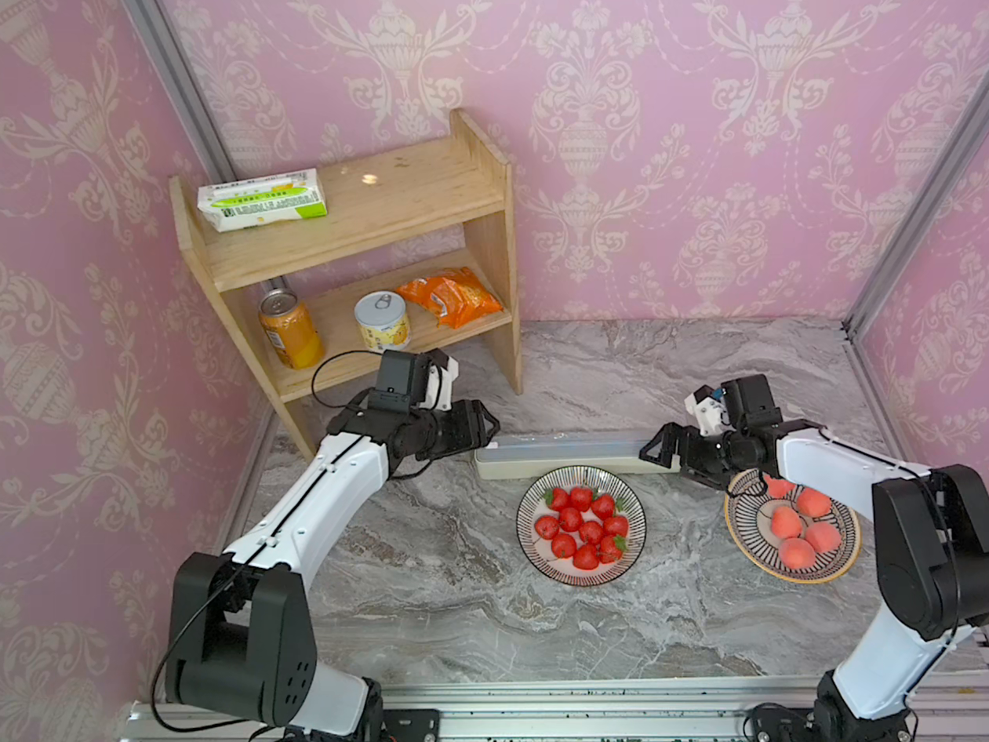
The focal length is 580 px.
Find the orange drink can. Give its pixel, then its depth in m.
(289, 326), 0.798 m
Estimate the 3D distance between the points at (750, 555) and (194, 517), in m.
0.87
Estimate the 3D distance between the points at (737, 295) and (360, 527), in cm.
85.2
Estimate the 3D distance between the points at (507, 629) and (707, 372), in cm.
61.1
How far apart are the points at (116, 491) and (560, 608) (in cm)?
62.2
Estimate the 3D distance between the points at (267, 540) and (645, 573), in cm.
59.3
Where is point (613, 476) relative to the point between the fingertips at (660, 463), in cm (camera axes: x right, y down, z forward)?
-7.6, 2.3, 0.7
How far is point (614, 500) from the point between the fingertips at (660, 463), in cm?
9.7
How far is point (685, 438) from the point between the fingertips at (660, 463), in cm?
10.0
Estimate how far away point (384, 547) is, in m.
0.92
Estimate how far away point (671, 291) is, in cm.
119.8
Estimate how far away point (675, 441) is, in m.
0.87
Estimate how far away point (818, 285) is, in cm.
119.4
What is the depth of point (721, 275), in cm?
116.9
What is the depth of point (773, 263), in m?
1.15
